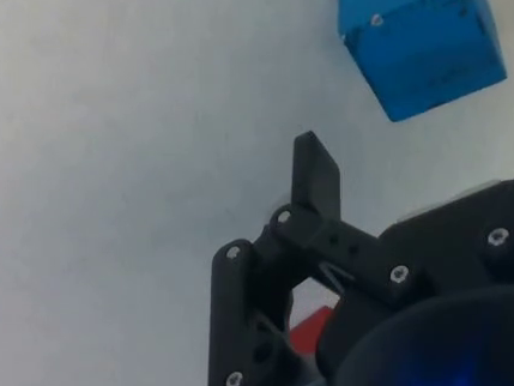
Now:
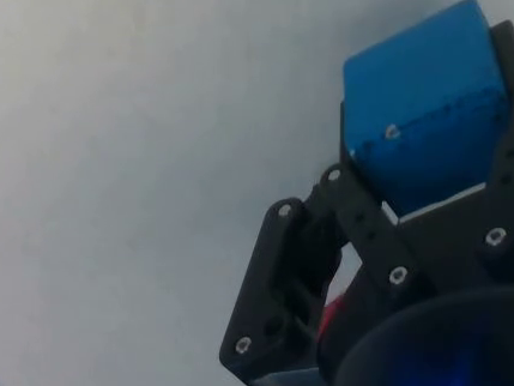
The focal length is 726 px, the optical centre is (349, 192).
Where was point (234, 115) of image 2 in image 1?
[211, 125]
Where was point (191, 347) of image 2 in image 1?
[142, 368]
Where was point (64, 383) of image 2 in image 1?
out of view
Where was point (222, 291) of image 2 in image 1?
[181, 310]
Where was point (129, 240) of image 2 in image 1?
[84, 255]
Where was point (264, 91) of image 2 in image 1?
[245, 101]
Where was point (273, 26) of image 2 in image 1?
[261, 34]
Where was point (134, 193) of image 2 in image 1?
[94, 205]
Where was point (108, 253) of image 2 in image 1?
[59, 269]
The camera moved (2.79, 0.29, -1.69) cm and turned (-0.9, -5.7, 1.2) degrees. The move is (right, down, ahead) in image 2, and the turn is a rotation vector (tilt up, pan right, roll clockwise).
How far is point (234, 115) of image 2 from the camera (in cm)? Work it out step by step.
Same point in image 1: (211, 125)
Lens distortion: small
With the camera's turn undone = (211, 125) rotated by (0.9, 5.7, -1.2) degrees = (283, 117)
Parallax in x = 283 - 234 = 49 px
Pixels from centre = 283 - 349 = -66 px
Depth = (focal length * move right - pixels from centre * move ahead) / parallax = (726 * 2.79 - (-66) * (-1.69)) / 49 = (2025.54 - 111.54) / 49 = 1914 / 49 = 39.1 cm
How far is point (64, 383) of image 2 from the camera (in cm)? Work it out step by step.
Same point in image 1: out of view, so can't triangulate
Depth by eye ≈ 60.2 cm
